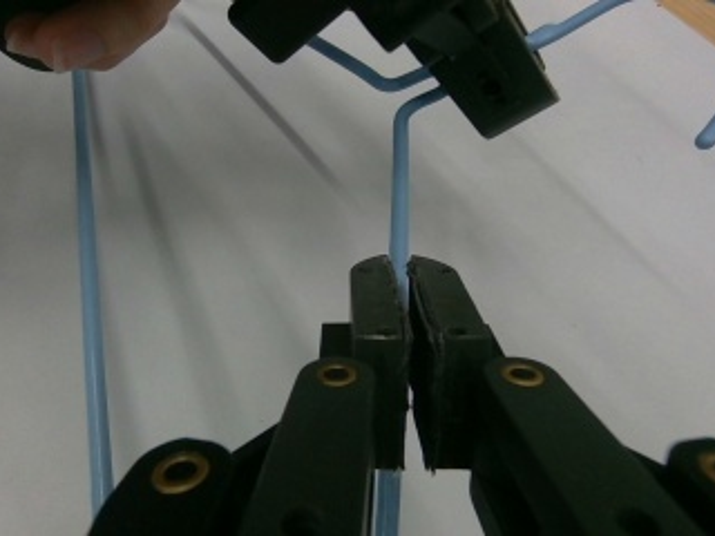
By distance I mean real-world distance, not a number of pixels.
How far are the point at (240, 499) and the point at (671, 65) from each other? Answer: around 28.7 centimetres
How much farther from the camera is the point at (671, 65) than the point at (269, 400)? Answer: around 9.3 centimetres
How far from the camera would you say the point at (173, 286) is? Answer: around 16.5 centimetres
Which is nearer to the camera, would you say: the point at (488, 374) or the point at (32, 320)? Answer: the point at (488, 374)
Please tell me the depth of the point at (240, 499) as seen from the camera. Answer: around 5.7 centimetres
